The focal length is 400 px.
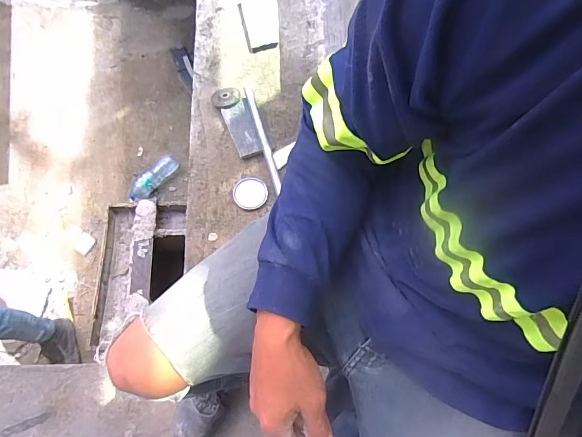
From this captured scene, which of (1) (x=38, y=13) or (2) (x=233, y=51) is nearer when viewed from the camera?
(2) (x=233, y=51)

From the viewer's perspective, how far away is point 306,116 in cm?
40.9

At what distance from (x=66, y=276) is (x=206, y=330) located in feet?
5.080

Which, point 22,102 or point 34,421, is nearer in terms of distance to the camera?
point 34,421

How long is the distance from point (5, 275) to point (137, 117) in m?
0.929

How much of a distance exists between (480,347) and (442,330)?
1.51 inches

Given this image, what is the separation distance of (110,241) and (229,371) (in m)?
1.119

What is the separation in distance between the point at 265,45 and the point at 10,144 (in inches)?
57.67

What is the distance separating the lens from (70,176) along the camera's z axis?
187.4cm

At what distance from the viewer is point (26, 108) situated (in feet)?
6.558

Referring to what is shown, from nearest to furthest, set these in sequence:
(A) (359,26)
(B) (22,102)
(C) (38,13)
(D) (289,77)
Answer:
(A) (359,26), (D) (289,77), (B) (22,102), (C) (38,13)

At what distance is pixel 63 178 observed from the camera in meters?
1.872

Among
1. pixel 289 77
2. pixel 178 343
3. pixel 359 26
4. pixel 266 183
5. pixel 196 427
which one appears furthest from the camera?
pixel 289 77

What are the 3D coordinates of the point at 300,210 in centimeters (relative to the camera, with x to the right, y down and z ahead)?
(0.9, -0.8, 40.3)

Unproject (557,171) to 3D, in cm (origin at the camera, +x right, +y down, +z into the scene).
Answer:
(14.1, -2.5, 21.6)

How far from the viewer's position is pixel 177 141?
6.354 ft

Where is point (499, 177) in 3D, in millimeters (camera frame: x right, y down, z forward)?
(126, -25, 246)

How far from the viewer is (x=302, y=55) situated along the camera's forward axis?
4.007 feet

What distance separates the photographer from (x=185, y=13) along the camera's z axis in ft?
7.128

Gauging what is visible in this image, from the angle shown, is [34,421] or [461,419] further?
[34,421]

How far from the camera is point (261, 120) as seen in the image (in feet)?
3.700

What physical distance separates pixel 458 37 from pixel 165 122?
1925mm

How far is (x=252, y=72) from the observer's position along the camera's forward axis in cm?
120.4
